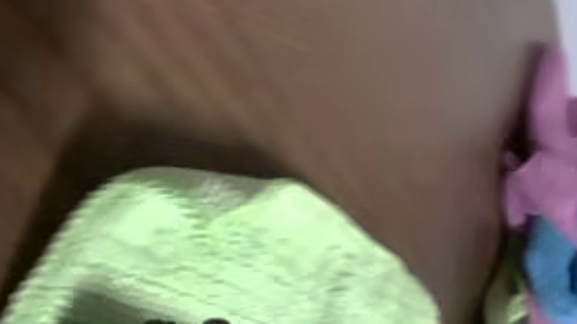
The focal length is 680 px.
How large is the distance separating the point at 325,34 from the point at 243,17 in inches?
2.23

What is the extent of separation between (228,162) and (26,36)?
0.089m

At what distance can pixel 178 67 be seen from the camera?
18.0 centimetres

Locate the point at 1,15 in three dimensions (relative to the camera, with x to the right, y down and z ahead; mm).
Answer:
(-57, -29, 127)

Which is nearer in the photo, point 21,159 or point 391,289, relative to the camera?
point 21,159

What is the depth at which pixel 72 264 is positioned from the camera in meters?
0.148

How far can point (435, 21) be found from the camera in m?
0.359

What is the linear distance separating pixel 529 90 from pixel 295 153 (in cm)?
38.7

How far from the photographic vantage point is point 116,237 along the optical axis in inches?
6.22

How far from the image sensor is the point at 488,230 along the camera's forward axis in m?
0.547

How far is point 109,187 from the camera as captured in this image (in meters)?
0.145

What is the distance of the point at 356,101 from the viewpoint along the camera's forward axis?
289 millimetres

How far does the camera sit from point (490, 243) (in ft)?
1.819

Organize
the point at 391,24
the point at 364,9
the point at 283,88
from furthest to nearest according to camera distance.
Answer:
the point at 391,24
the point at 364,9
the point at 283,88

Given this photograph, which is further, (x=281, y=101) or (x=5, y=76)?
(x=281, y=101)

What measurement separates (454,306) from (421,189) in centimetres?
14.4

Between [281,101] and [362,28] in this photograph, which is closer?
[281,101]

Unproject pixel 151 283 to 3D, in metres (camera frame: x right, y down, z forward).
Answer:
(-0.036, 0.032, 0.178)

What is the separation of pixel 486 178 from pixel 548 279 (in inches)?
3.99

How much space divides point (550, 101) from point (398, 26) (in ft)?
1.029

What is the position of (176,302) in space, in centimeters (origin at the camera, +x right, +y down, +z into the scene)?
(-3.2, 3.9, 19.1)

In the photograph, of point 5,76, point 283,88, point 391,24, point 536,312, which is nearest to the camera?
point 5,76

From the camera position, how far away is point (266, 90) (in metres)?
0.224
